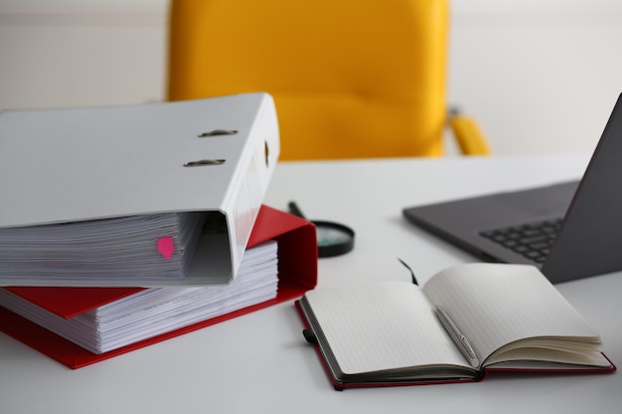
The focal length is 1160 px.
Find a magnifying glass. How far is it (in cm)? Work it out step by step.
Location: (329, 235)
Opposite edges: (288, 205), (349, 250)
Size in pixels = √((349 - 288)² + (250 - 205)²) = 76 px
True size ≈ 8.7 cm
Depth = focal length × true size / size in pixels = 1160 × 8.7 / 76 = 132.8 cm
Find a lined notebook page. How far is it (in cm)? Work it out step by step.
Location: (505, 305)
Opposite edges: (423, 287), (596, 333)
Size in pixels = √((596 - 423)² + (333 - 287)²) = 179 px
True size ≈ 17.1 cm
Depth = focal length × true size / size in pixels = 1160 × 17.1 / 179 = 110.8 cm
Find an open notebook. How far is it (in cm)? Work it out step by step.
Location: (449, 329)
Opposite edges: (306, 335), (589, 326)
Size in pixels = √((589 - 306)² + (335 - 326)²) = 283 px
True size ≈ 26.4 cm
Depth = focal length × true size / size in pixels = 1160 × 26.4 / 283 = 108.2 cm
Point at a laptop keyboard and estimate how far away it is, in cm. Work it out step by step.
Location: (527, 238)
Opposite edges: (480, 234), (554, 237)
Size in pixels = √((554 - 480)² + (237 - 234)²) = 74 px
True size ≈ 8.6 cm
Depth = focal length × true size / size in pixels = 1160 × 8.6 / 74 = 134.8 cm
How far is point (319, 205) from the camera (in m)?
1.49
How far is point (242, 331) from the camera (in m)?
1.12
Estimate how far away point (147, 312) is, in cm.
107.9
